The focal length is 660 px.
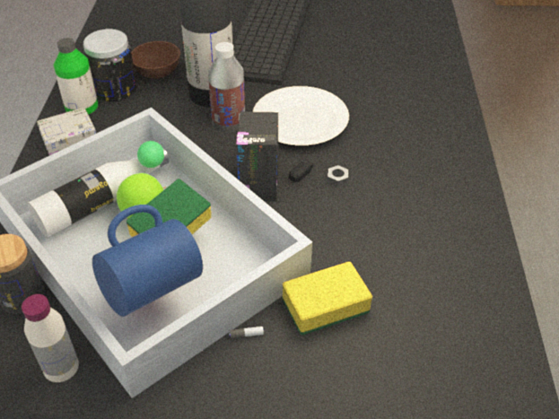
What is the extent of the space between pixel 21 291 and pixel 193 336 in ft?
0.80

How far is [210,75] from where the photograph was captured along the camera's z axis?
1116 millimetres

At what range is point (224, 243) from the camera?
0.99 metres

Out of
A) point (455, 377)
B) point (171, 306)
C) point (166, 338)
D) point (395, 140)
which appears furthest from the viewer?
point (395, 140)

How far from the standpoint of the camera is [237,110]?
115.8cm

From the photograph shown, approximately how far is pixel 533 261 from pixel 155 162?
1214 millimetres

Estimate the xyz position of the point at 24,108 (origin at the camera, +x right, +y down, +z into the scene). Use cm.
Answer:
(-91.3, -36.4, 231.9)

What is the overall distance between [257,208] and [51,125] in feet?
1.47

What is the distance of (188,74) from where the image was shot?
121.0 centimetres

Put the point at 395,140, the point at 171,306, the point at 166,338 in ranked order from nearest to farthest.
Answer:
the point at 166,338
the point at 171,306
the point at 395,140

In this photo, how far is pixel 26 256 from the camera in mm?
858

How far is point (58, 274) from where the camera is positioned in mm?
856

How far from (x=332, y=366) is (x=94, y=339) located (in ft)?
1.00

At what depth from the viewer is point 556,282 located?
179.2 centimetres

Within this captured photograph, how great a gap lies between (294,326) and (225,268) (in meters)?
0.14

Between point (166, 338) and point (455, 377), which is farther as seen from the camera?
point (455, 377)

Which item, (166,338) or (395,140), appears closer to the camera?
(166,338)

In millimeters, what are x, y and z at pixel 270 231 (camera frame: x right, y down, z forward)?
(-13, 31, 953)

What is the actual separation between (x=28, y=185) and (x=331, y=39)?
2.341 ft

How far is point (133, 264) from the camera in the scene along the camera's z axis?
0.78m

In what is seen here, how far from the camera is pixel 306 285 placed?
896mm

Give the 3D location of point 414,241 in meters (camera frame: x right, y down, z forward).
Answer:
(0.200, 0.048, 1.004)
